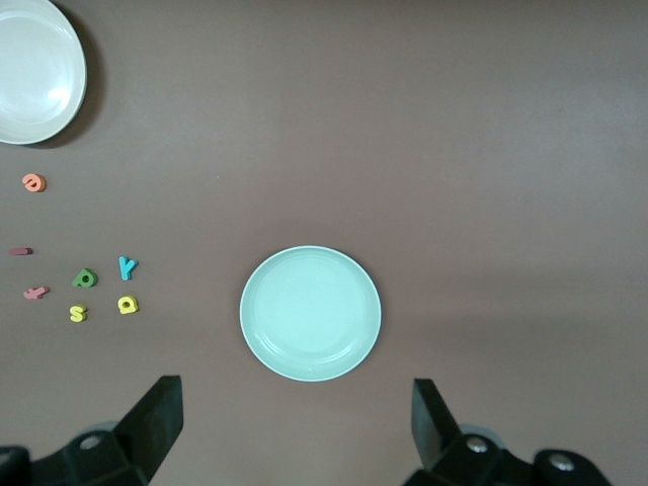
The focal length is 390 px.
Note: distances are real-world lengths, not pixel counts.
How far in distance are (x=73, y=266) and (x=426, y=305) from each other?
523mm

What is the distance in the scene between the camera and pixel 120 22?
0.523 meters

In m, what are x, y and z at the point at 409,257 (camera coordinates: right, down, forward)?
(0.117, 0.018, 0.552)

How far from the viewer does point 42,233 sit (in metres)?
0.573

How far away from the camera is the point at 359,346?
0.559m

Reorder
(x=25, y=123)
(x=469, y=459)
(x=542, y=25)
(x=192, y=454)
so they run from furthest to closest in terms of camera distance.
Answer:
(x=192, y=454)
(x=25, y=123)
(x=542, y=25)
(x=469, y=459)

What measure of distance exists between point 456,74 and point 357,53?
13.2 cm

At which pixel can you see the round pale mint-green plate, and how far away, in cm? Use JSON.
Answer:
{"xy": [311, 313], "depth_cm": 56.7}

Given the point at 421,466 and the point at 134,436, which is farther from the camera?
the point at 421,466

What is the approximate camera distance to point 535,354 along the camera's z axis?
1.850 feet

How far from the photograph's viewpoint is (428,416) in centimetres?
12.2

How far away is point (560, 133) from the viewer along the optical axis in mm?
518

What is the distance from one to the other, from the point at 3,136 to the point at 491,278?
0.710 m

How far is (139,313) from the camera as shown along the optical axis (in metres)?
0.585

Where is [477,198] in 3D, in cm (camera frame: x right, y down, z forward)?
(20.7, -6.3, 53.6)

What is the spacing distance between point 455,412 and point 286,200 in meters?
0.401

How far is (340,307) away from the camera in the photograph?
0.563 m

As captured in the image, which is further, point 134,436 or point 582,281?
point 582,281
